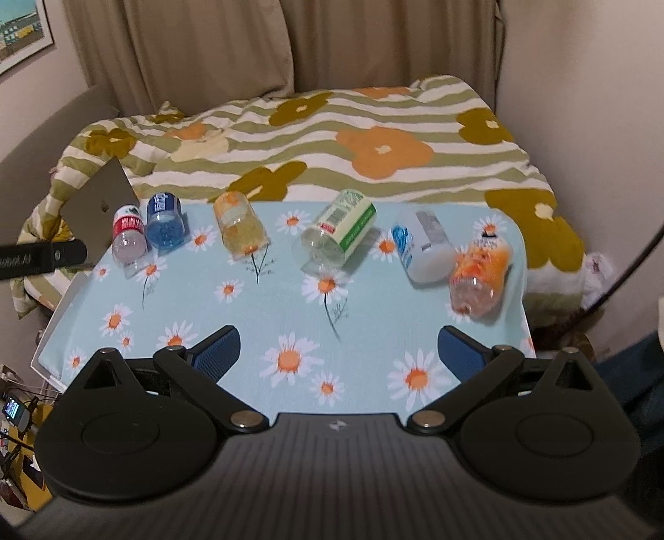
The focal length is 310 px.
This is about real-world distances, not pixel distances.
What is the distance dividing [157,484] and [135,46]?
1.902 meters

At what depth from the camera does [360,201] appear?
0.380 m

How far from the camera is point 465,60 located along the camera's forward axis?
115.9 cm

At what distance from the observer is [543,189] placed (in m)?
0.572

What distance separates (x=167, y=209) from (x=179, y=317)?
179 mm

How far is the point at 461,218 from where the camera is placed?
1.383ft

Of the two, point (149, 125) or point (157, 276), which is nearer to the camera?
point (157, 276)

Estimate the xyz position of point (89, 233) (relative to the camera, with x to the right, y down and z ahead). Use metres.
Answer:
(-0.704, -0.070, 0.675)

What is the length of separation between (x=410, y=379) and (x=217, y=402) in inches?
10.23

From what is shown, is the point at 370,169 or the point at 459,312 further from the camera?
the point at 370,169

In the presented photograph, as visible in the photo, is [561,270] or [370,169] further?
[370,169]

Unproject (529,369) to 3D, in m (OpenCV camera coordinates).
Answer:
(0.060, 0.035, 0.078)

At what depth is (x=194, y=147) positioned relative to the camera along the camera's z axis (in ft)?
3.372

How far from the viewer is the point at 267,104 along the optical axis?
1.243 meters

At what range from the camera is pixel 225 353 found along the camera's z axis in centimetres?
11.6

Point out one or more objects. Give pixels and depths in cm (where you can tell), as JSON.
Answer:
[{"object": "striped flower quilt", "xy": [353, 124], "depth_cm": 96.0}, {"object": "cable", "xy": [635, 266]}, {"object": "daisy tablecloth", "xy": [290, 307], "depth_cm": 35.7}]

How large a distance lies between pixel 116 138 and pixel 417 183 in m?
1.241

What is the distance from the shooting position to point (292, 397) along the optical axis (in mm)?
286
